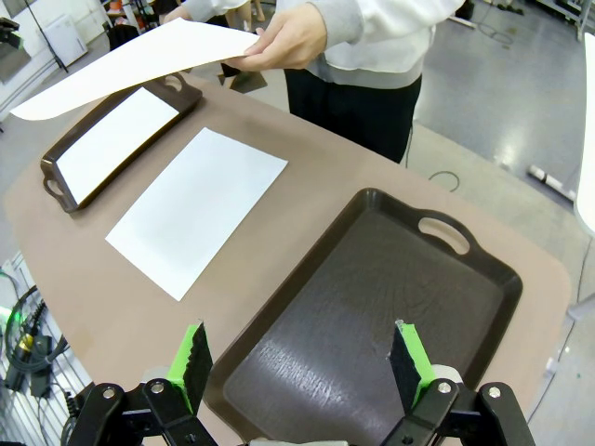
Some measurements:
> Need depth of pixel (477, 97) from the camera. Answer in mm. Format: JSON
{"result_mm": 1771}
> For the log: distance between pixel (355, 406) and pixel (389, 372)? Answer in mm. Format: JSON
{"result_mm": 59}
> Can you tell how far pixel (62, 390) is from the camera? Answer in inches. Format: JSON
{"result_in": 20.6}
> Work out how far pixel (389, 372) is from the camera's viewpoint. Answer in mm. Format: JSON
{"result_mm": 382}
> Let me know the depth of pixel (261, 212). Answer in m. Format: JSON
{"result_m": 0.508}
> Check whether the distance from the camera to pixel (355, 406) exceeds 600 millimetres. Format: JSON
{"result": false}
